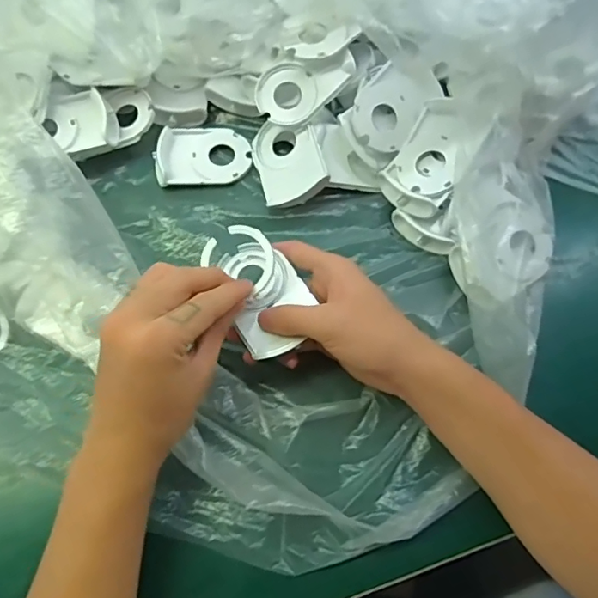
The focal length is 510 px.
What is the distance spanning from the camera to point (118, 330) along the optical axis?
277mm

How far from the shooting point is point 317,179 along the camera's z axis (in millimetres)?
408

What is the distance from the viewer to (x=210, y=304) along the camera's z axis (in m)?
0.301

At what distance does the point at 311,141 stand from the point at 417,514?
294mm

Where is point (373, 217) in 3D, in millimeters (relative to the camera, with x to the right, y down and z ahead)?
(62, -68, 423)

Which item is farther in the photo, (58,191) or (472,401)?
(58,191)

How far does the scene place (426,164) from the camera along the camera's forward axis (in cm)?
41.4

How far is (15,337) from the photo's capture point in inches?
15.23

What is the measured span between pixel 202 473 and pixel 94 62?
336 mm

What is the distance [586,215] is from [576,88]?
103 millimetres

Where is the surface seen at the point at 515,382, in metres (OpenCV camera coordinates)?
(0.152, 0.059, 0.356)

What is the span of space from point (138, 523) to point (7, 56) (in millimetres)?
373

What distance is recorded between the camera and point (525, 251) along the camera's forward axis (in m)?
0.404

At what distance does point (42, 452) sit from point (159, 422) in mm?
114

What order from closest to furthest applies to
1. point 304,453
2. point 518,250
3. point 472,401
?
point 472,401 < point 304,453 < point 518,250

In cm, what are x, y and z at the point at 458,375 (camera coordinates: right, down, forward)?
(9.7, 4.7, 30.8)

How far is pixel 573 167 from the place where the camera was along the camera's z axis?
0.444 metres

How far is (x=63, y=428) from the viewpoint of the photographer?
1.179ft

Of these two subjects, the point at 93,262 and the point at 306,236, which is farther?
the point at 306,236

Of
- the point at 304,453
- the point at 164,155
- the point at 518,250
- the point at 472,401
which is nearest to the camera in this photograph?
the point at 472,401

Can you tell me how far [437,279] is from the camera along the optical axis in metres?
0.400

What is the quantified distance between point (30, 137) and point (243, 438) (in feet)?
0.872

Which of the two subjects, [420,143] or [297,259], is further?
[420,143]
